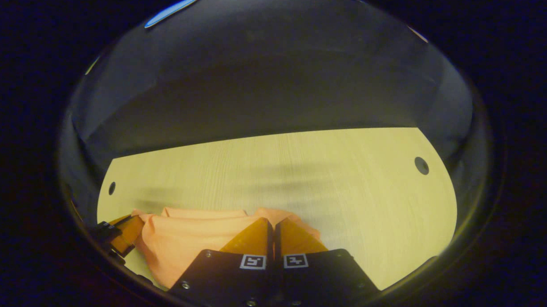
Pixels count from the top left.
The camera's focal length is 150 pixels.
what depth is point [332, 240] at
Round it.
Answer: 15 centimetres
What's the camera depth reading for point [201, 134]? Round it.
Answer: 28 centimetres
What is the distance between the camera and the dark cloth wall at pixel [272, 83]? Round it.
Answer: 20 centimetres
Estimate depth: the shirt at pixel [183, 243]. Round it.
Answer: 14 centimetres
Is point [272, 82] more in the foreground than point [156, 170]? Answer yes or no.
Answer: yes
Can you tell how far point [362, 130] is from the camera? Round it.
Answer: 30 centimetres
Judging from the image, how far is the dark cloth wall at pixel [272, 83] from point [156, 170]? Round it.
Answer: 33 centimetres
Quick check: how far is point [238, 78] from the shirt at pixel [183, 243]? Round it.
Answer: 30 centimetres
